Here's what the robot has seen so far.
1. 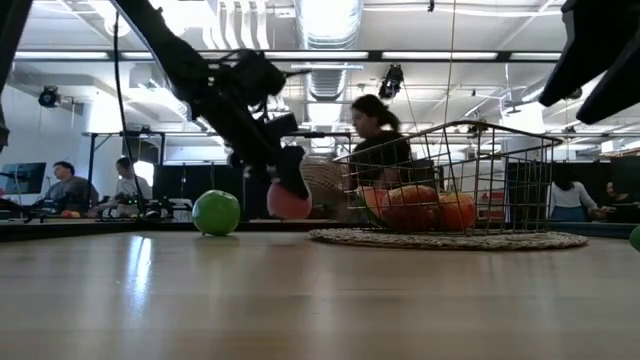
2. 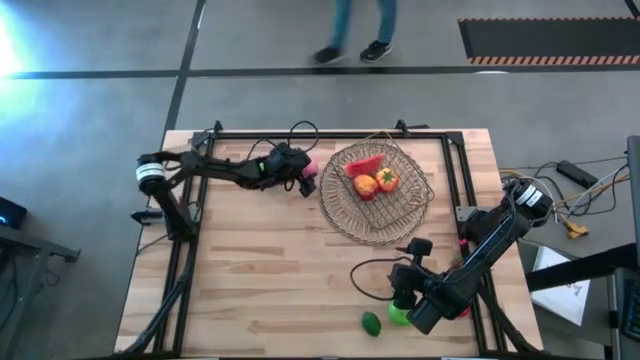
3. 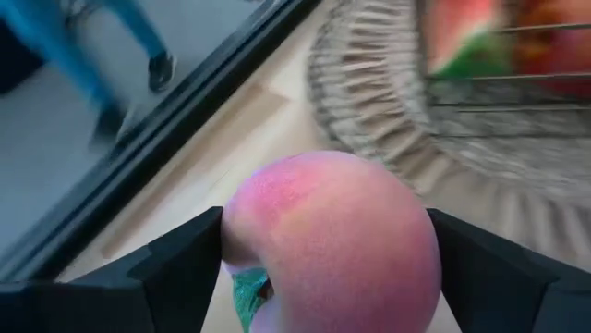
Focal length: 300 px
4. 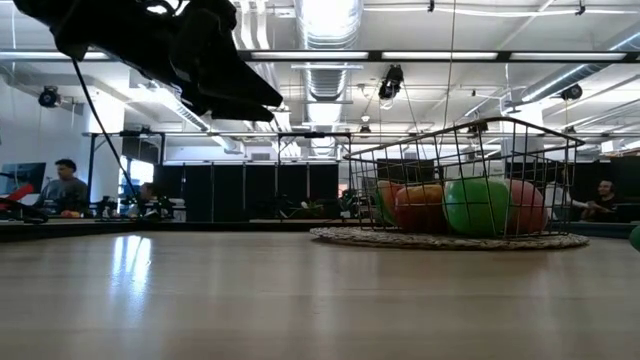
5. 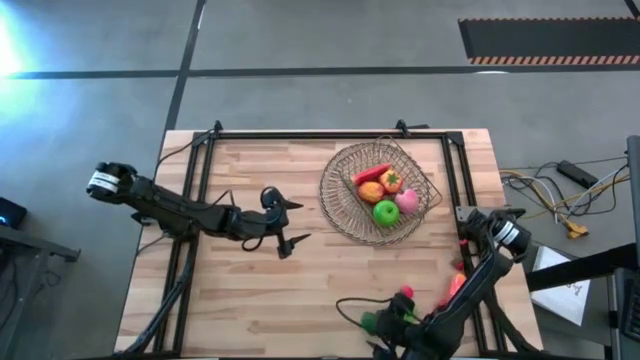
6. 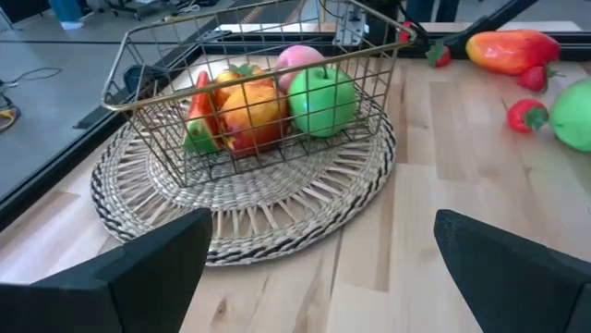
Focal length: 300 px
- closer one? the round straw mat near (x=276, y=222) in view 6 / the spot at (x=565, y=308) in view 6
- The spot at (x=565, y=308) in view 6
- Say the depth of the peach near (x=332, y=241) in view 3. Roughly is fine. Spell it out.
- Eight centimetres
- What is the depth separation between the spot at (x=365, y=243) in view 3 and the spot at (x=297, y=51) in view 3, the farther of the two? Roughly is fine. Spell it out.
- Nineteen centimetres
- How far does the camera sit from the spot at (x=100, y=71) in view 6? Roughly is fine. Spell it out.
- Two hundred seventy-seven centimetres
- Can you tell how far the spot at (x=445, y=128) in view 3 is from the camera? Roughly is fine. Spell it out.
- Twenty centimetres
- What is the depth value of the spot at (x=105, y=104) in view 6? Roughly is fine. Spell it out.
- Twenty-three centimetres
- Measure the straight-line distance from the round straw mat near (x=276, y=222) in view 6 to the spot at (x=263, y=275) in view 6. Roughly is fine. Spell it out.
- Five centimetres
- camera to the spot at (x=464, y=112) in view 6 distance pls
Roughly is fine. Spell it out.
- Forty centimetres
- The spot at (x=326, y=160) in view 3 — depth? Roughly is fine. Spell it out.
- Ten centimetres
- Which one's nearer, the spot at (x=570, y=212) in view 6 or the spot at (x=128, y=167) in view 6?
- The spot at (x=570, y=212) in view 6
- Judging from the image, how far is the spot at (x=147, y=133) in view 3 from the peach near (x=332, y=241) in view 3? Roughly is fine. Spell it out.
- Twenty-two centimetres
